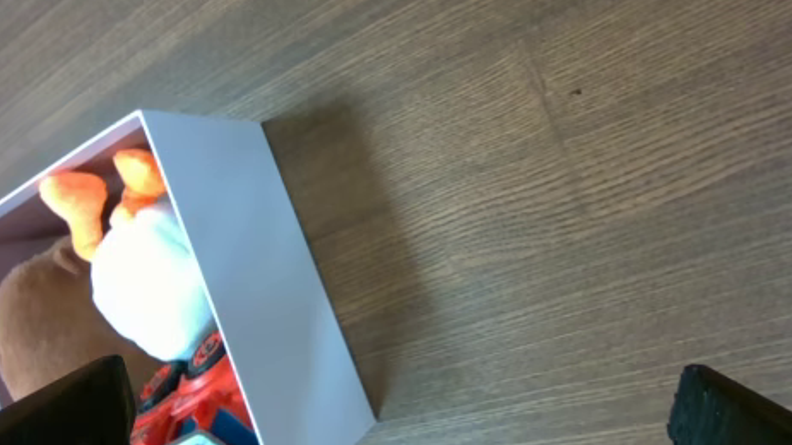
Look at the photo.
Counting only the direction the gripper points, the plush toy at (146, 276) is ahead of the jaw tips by 16 cm.
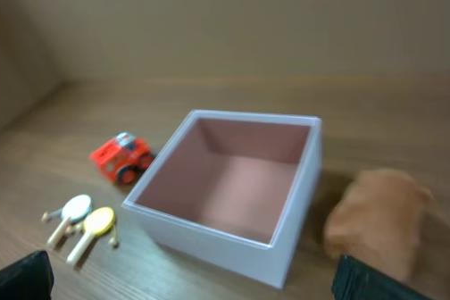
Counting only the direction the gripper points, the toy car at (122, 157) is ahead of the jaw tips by 38 cm.
